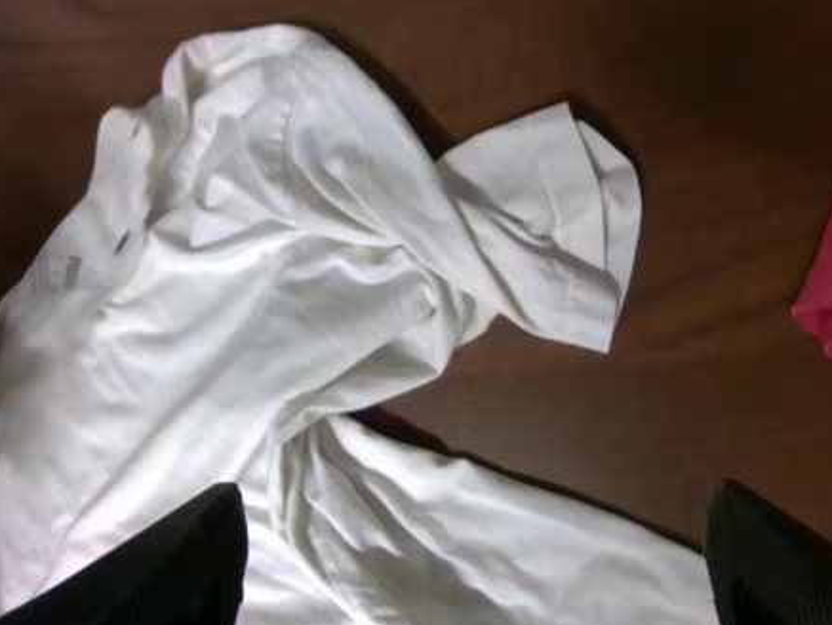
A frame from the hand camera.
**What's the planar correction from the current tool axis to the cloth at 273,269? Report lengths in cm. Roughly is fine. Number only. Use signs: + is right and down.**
[-11, 5]

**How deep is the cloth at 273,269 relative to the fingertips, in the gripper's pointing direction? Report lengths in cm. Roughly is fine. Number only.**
23

